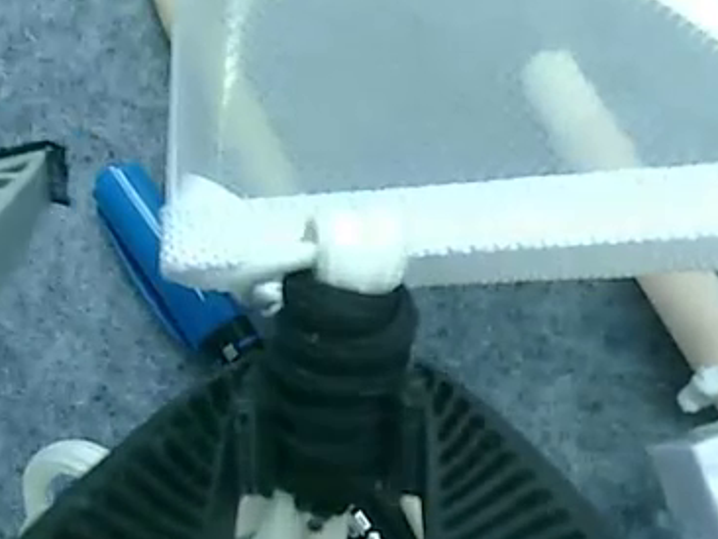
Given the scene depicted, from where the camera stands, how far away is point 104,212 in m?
0.185

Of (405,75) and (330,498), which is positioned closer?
(330,498)

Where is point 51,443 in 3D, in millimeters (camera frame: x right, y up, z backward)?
(-64, -36, -191)

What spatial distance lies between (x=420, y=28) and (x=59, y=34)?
81 mm

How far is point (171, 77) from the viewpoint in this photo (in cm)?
18.5

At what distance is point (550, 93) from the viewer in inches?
6.62

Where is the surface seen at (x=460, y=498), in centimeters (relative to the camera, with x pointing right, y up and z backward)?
(1.1, -2.5, -9.9)

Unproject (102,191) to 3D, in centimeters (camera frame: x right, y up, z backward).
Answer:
(-5.3, 1.6, -18.4)

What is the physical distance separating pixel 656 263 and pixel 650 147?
0.038 meters

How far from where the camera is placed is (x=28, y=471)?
0.186 meters

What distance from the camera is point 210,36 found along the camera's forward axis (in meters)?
0.184

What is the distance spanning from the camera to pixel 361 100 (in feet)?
0.579

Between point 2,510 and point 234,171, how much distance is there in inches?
3.44

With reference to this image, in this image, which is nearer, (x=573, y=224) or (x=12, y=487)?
(x=573, y=224)

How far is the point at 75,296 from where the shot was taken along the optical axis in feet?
0.628

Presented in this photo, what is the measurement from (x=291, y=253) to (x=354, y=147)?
59 mm

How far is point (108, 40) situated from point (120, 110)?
0.016m

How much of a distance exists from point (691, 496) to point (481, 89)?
0.083 meters

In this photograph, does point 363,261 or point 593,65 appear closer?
point 363,261

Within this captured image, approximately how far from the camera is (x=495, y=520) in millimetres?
95

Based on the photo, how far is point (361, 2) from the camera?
17.8 centimetres
